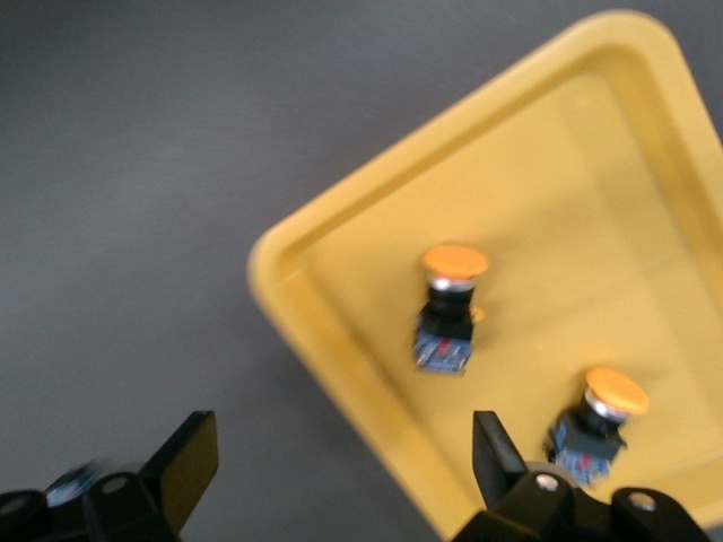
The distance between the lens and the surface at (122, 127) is 283 millimeters.
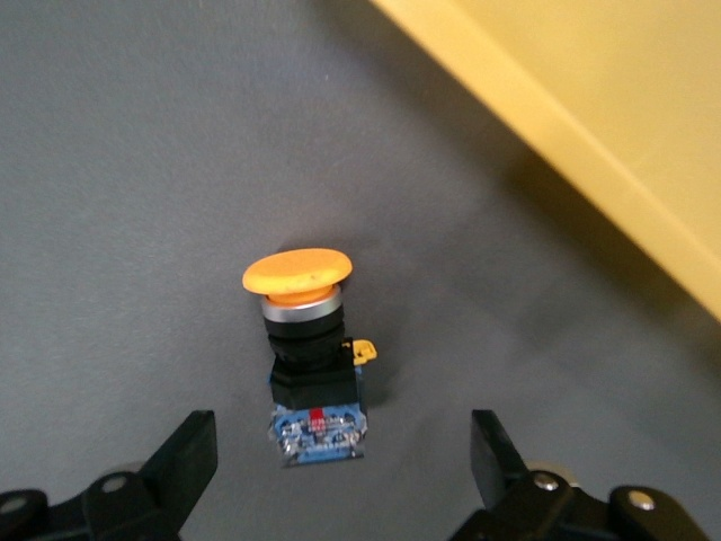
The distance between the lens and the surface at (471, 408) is 199 millimeters.
